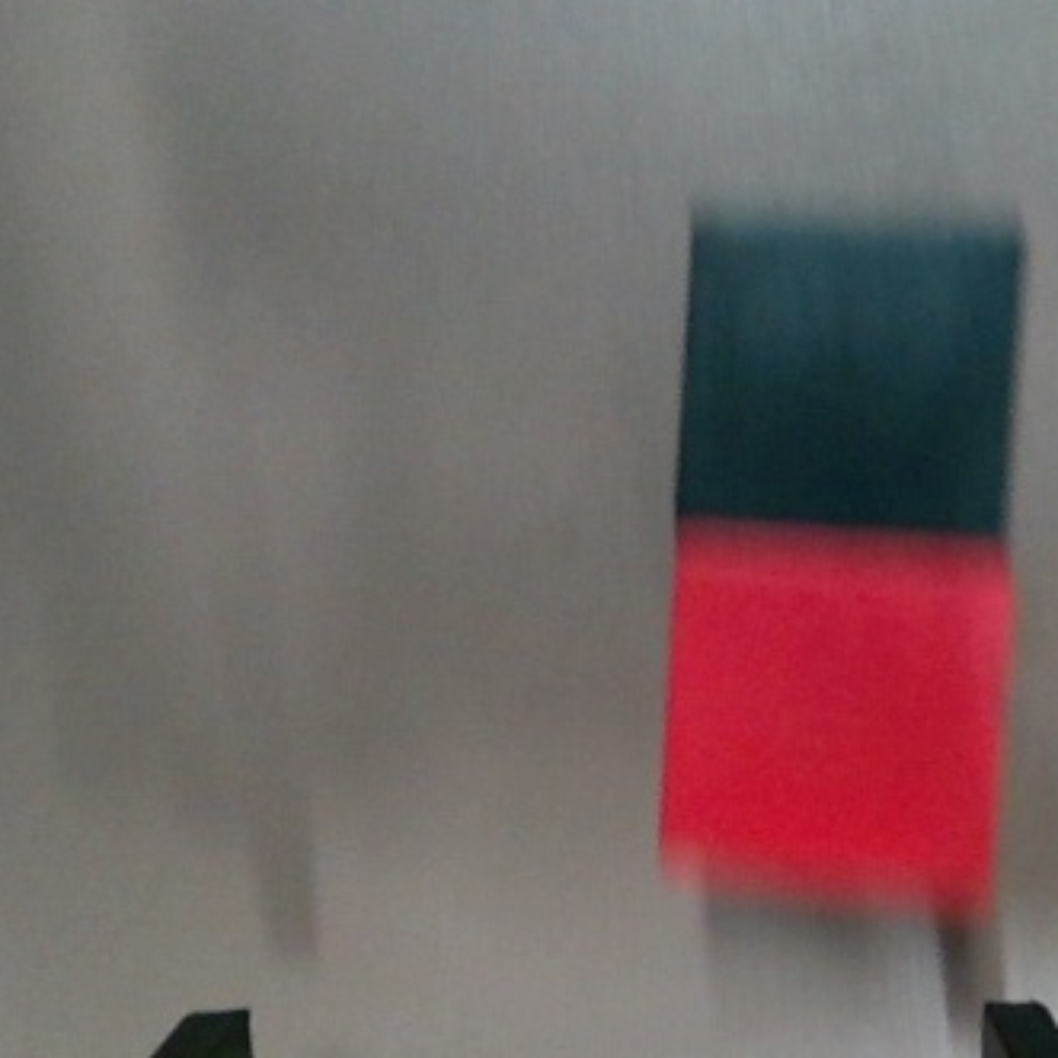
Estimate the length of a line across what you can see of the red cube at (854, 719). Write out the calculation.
Physical size ≈ 3.4 cm
Edges: (669, 706), (1000, 730)
Apparent size = √((1000 - 669)² + (730 - 706)²) = 332 px
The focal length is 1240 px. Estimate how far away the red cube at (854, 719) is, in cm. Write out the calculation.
Depth = focal length · physical size / apparent size = 1240 · 3.4 / 332 = 12.7 cm
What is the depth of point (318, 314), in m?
0.176
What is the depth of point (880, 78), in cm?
16.2
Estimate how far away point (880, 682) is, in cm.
12.5
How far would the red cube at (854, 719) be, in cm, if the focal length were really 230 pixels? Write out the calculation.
Depth = focal length · physical size / apparent size = 230 · 3.4 / 332 = 2.4 cm
